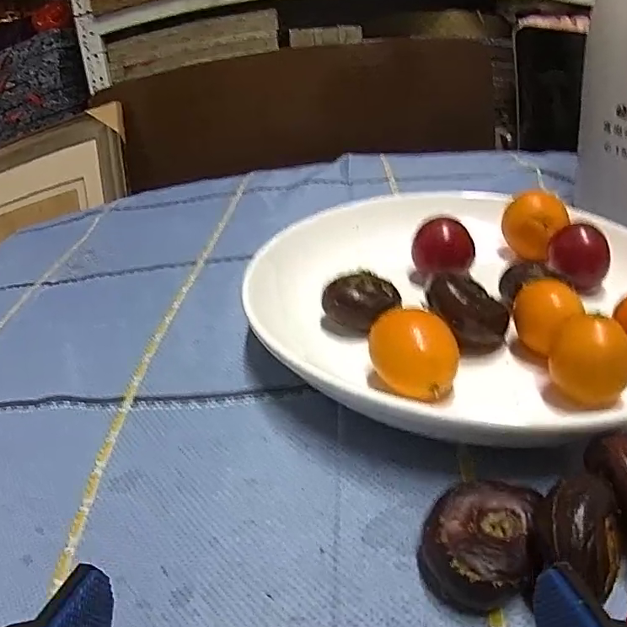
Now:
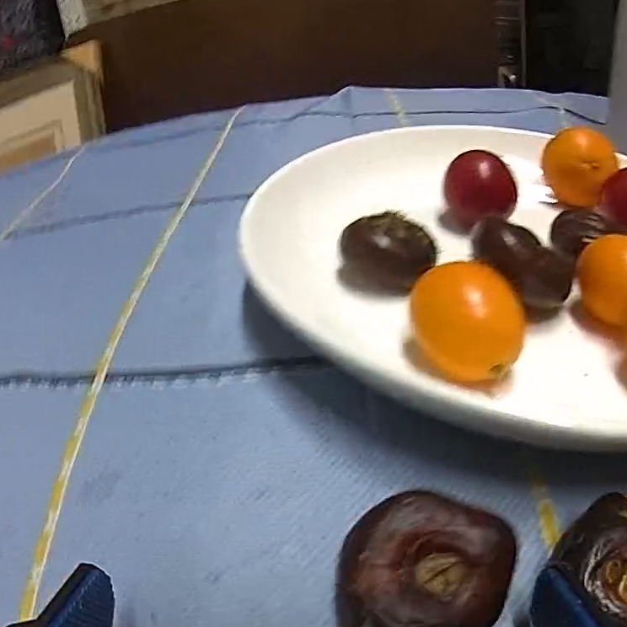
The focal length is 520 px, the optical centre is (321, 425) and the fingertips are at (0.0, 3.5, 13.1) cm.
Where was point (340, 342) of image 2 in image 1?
[319, 372]
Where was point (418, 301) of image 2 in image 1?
[375, 340]
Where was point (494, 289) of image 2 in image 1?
[434, 329]
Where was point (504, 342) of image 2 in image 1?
[440, 368]
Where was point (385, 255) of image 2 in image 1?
[357, 306]
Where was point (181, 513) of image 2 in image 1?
[189, 496]
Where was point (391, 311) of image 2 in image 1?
[359, 348]
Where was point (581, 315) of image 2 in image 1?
[518, 347]
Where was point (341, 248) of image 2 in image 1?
[323, 300]
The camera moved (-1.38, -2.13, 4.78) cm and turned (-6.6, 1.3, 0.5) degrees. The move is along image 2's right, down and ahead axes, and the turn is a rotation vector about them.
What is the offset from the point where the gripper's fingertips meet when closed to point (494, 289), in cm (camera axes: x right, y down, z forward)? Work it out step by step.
In image 1: (434, 329)
Lens distortion: too large to triangulate
Estimated depth ~ 15.1 cm
Right of the camera ~ 5.4 cm
Down from the camera ~ -4.2 cm
From the fingertips = (right, down, depth) - fingertips = (5.4, -4.2, 15.1) - (0.0, 3.5, 13.1) = (5.4, -7.7, 2.0) cm
Would closing now pinch that exact spot? no
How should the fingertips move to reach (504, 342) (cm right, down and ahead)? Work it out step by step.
In image 1: (440, 368)
Lens distortion: too large to triangulate
Estimated depth ~ 15.0 cm
Right of the camera ~ 5.6 cm
Down from the camera ~ -2.5 cm
From the fingertips = (right, down, depth) - fingertips = (5.6, -2.5, 15.0) - (0.0, 3.5, 13.1) = (5.6, -6.0, 1.9) cm
Would closing now pinch that exact spot? no
